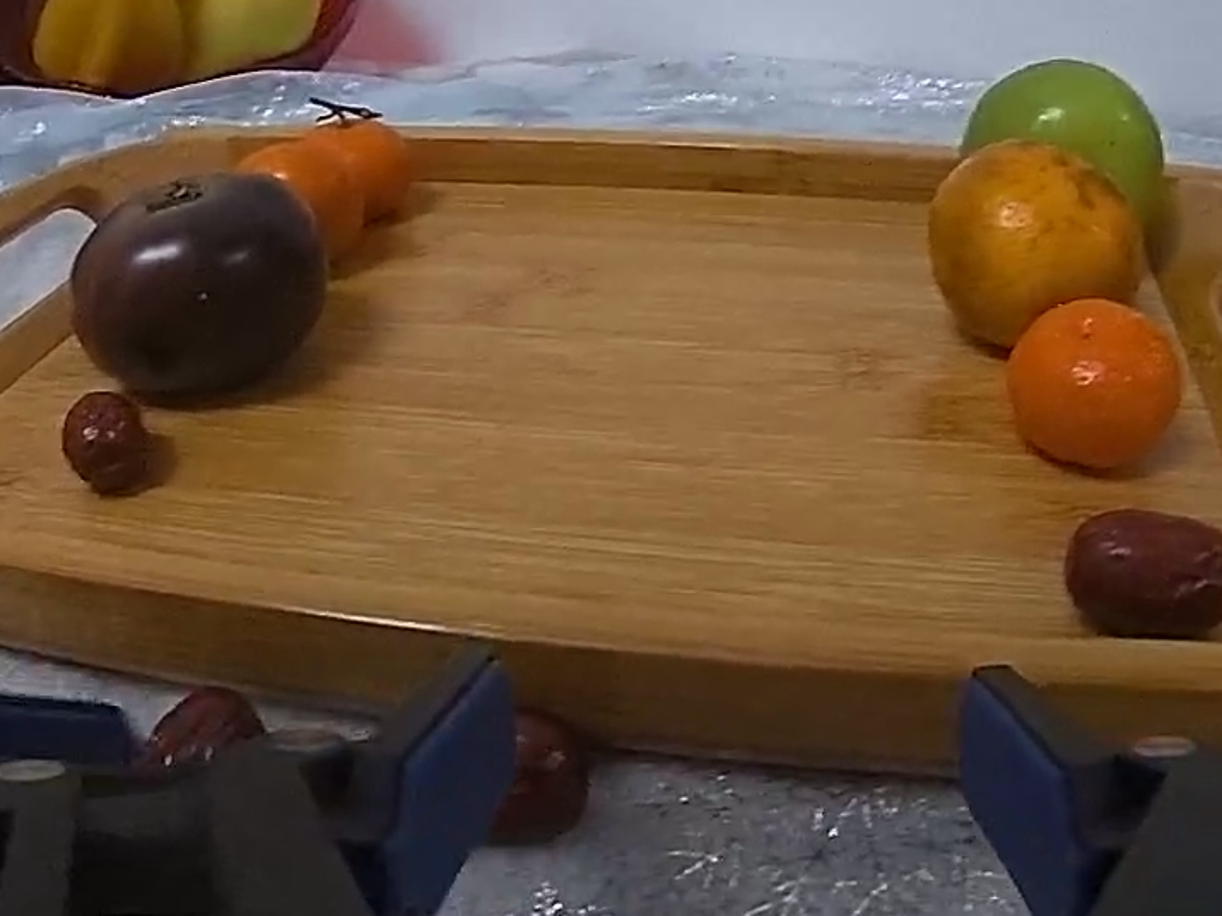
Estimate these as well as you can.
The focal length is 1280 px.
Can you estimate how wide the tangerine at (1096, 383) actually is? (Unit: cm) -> about 3.6 centimetres
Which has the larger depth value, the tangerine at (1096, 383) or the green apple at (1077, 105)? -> the green apple
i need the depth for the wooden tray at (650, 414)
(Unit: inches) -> about 11.0 inches
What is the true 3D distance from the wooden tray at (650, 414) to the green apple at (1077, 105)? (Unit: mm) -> about 143 millimetres
